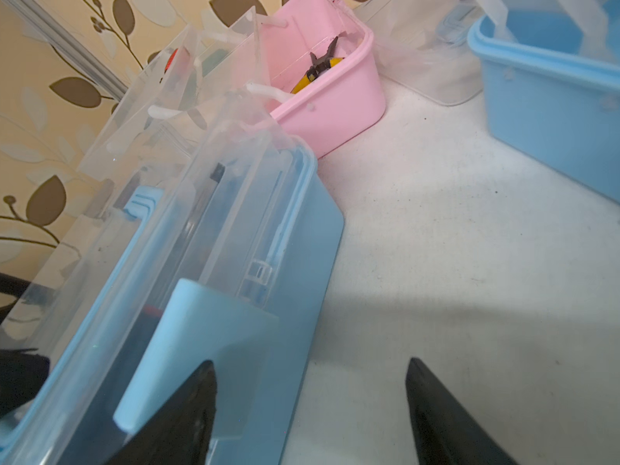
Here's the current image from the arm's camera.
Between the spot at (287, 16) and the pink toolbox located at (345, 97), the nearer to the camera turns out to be the pink toolbox located at (345, 97).
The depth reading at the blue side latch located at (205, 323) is 0.09 m.
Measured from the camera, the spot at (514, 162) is 0.18 m away.
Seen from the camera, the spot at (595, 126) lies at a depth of 0.12 m.
